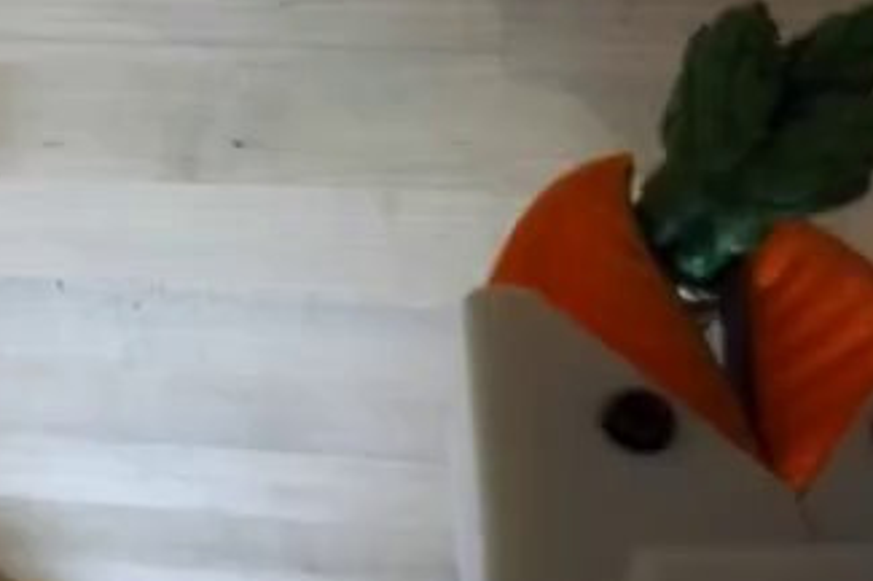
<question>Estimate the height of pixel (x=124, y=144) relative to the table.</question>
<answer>0 mm</answer>
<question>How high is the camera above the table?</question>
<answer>258 mm</answer>
